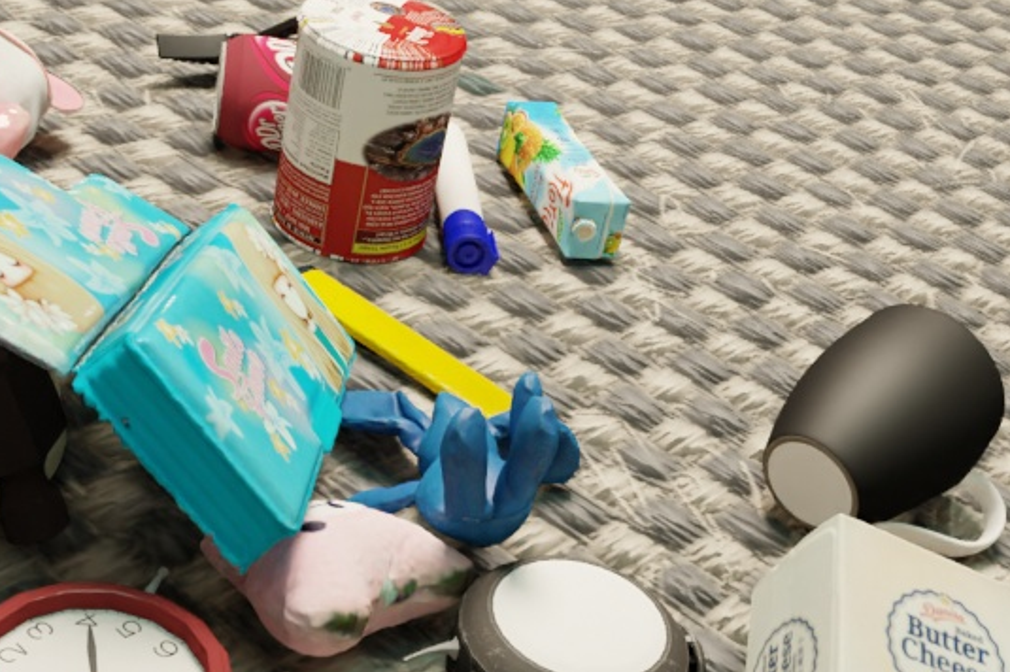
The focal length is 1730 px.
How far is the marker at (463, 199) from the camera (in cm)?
96.9
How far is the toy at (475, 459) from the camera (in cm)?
71.7
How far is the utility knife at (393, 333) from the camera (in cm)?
83.5
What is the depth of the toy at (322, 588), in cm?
66.9
